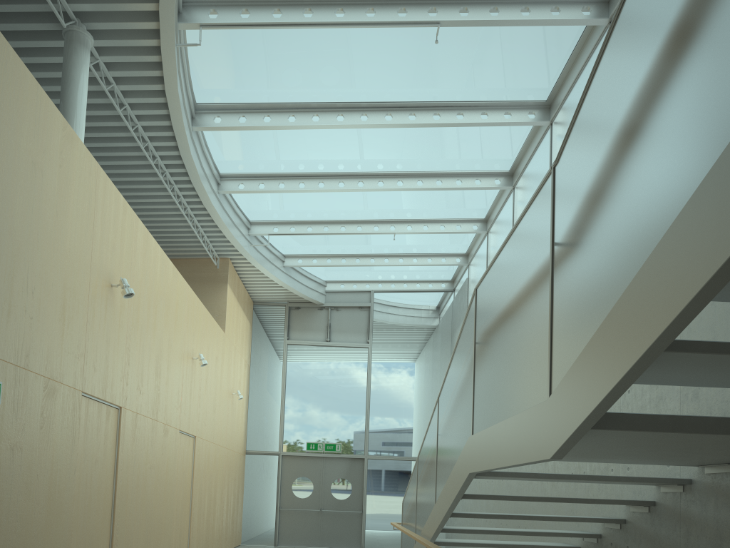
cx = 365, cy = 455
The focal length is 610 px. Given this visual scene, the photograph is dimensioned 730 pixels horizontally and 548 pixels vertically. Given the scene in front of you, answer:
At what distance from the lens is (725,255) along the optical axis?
4.34 ft

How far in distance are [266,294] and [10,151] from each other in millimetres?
9686

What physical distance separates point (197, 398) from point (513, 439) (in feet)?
23.6

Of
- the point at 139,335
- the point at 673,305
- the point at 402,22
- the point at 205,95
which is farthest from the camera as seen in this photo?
the point at 205,95

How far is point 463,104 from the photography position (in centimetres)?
751

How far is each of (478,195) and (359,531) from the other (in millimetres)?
7544

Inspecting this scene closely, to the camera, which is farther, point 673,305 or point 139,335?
point 139,335

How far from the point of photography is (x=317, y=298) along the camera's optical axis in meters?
14.0

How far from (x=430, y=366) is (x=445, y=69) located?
7.79m

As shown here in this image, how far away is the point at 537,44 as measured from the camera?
6.51 metres

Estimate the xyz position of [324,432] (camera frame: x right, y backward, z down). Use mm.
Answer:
(-954, -14098, -545)

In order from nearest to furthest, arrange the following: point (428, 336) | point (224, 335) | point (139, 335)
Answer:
point (139, 335) < point (224, 335) < point (428, 336)

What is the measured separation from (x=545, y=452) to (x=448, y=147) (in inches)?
293

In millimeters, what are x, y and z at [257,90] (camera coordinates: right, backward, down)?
(-1262, -7126, -4293)

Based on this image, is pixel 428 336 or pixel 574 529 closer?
pixel 574 529

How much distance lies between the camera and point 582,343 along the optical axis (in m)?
2.16

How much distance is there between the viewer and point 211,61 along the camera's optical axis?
6.60 m

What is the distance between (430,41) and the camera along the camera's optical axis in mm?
6404

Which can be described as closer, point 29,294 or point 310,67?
point 29,294

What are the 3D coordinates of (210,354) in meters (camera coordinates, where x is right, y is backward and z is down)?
(-2.57, -10.08, -1.67)

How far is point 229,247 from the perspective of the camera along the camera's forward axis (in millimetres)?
10755

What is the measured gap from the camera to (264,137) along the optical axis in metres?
8.13

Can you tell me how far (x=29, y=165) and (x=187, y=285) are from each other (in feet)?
13.8
